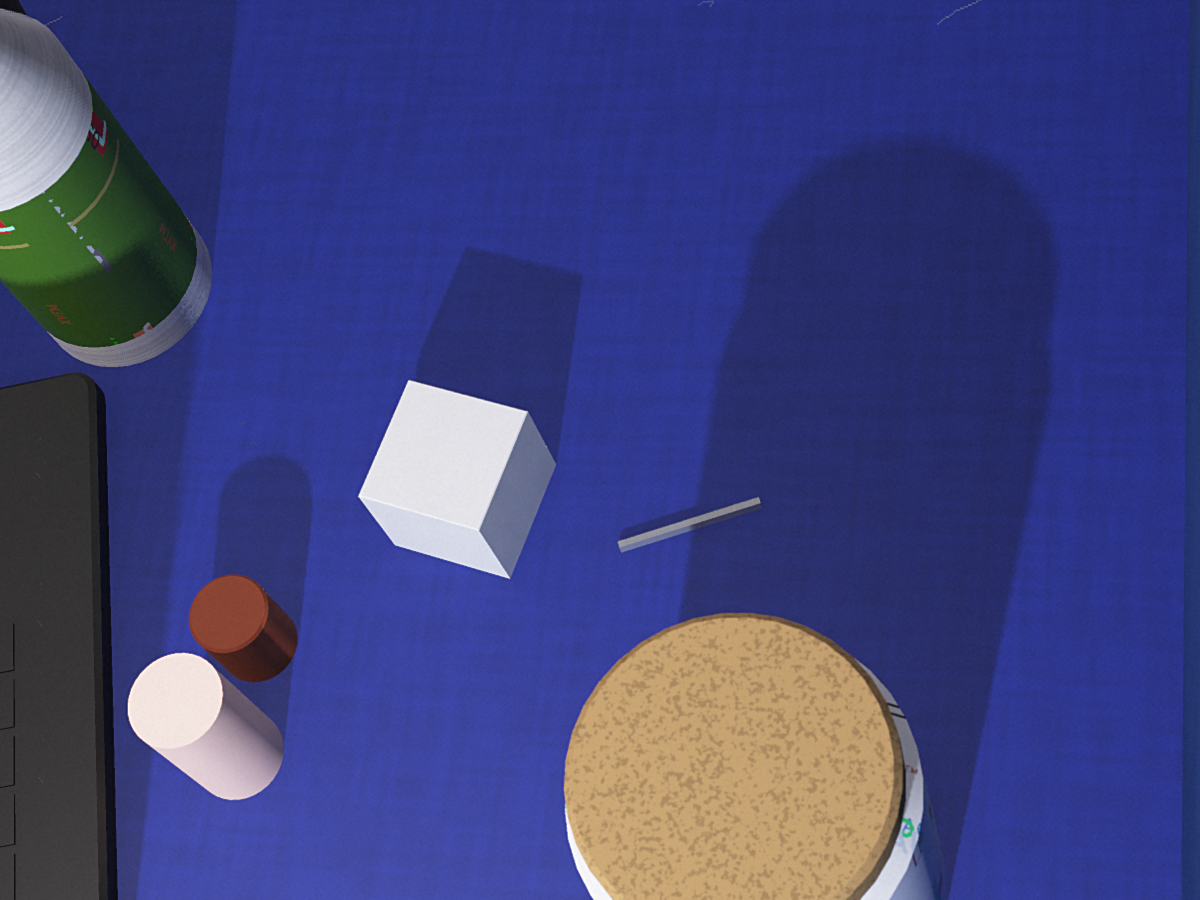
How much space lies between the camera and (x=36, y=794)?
69.0 cm

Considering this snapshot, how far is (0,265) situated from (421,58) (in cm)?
17.3

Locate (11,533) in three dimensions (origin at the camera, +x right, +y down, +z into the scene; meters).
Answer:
(-0.192, 0.027, 0.730)

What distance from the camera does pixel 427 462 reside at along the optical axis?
2.223 feet

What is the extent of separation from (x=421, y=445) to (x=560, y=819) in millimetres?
120

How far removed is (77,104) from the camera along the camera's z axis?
0.668m

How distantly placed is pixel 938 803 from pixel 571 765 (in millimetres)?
146

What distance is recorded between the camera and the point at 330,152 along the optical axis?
782 millimetres

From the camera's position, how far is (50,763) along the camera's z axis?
2.274 feet

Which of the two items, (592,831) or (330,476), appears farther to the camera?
(330,476)

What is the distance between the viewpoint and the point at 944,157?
0.732 metres

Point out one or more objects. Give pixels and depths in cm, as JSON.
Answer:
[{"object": "cylinder", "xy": [243, 628], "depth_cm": 67.9}, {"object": "jar", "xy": [748, 773], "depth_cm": 53.7}]

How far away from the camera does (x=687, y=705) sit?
0.547m

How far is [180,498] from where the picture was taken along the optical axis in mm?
737

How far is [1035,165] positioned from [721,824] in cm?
28.7

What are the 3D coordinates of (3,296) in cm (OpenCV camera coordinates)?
(-21.0, -5.4, 78.5)

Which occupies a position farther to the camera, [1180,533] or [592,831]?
[1180,533]

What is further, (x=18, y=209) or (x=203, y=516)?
(x=203, y=516)
